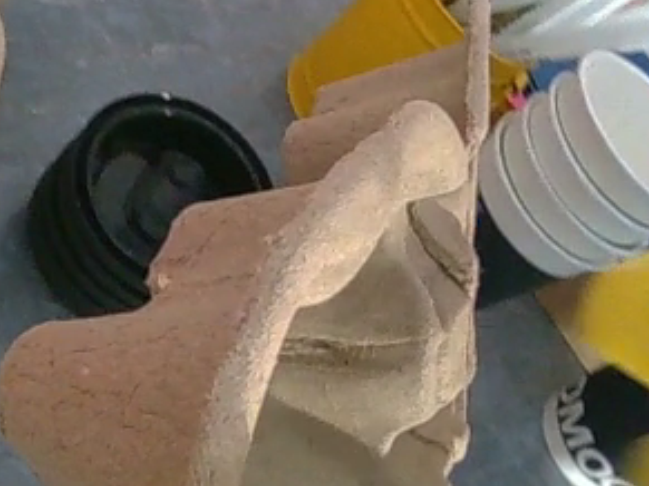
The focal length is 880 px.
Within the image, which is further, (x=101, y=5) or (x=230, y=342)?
(x=101, y=5)

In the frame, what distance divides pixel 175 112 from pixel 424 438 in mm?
215

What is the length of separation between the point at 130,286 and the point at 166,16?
0.718ft

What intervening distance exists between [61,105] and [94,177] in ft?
0.301

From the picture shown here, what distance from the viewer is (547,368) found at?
0.566 m

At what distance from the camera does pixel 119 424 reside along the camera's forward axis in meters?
0.102

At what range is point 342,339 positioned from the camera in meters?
0.165

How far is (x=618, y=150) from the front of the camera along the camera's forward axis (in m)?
0.387

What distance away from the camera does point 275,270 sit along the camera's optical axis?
0.095 m

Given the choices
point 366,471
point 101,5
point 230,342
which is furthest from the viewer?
point 101,5

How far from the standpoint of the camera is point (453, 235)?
17.1cm

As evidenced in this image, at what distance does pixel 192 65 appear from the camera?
488mm

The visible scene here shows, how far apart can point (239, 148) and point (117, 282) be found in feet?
0.270

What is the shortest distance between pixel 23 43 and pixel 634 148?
0.286 meters

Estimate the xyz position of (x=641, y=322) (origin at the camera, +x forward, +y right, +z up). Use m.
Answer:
(0.186, 0.063, -0.016)

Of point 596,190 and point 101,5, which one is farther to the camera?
point 101,5

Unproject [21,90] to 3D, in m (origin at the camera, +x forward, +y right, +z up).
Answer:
(0.402, -0.144, 0.073)

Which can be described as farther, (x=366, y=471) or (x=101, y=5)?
(x=101, y=5)

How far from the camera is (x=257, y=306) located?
0.093 metres

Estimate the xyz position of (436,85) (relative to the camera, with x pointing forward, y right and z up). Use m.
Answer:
(0.183, 0.022, 0.032)

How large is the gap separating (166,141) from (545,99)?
0.173m

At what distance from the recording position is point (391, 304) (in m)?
0.163

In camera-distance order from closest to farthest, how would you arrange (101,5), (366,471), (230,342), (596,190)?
(230,342), (366,471), (596,190), (101,5)
